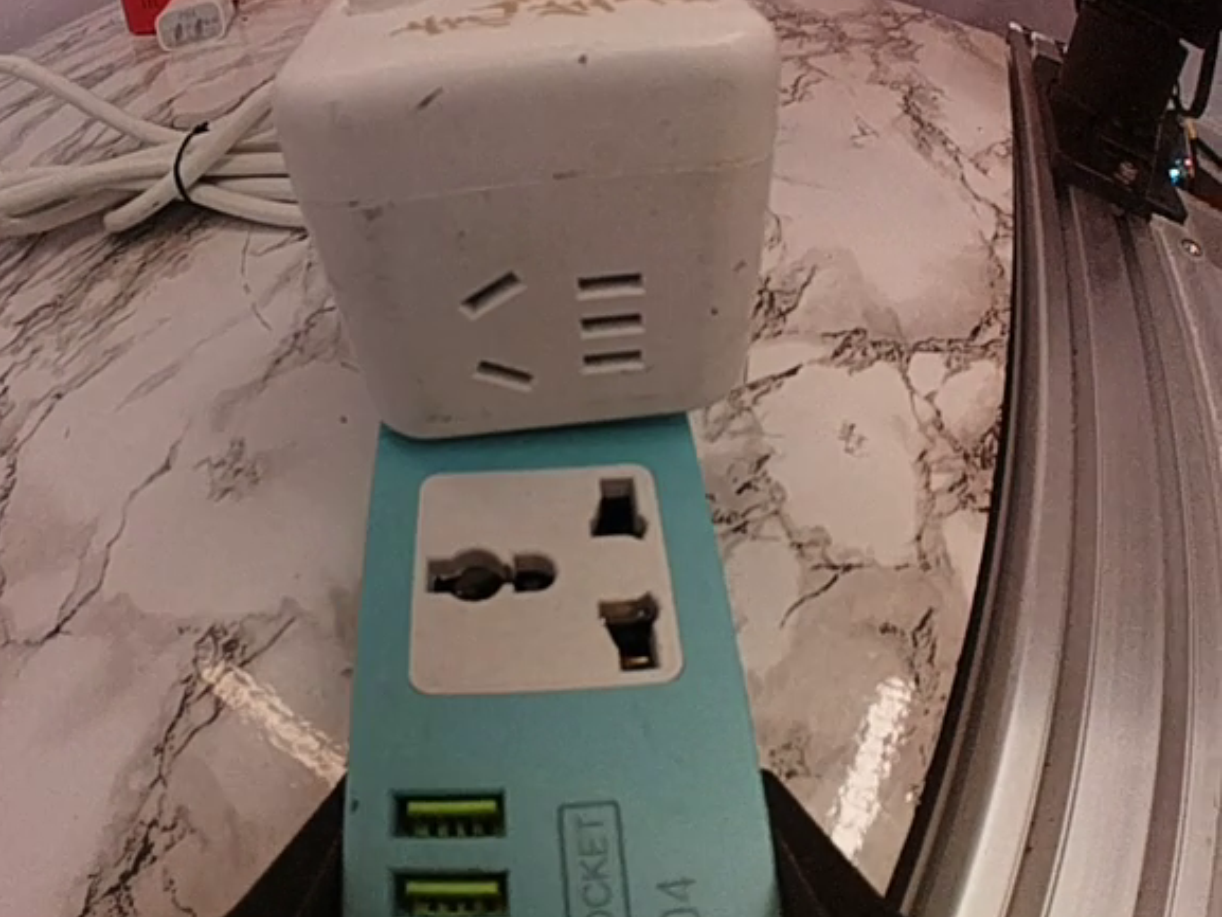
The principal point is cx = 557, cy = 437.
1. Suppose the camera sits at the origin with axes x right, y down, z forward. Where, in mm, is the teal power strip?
(4, 41, 71)
